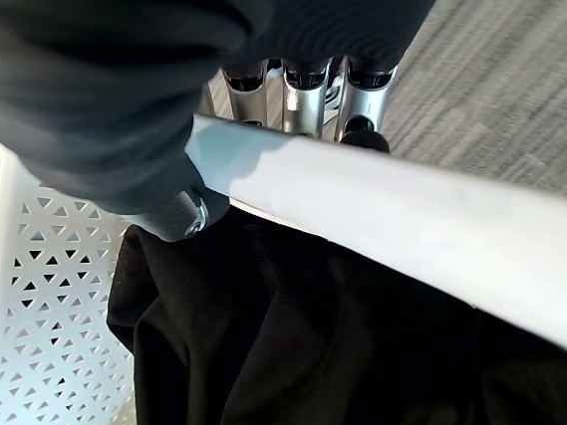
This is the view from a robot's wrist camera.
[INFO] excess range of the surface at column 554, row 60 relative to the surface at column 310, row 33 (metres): 0.496
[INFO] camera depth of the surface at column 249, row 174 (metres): 0.092
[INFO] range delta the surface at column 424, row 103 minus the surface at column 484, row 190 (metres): 0.637
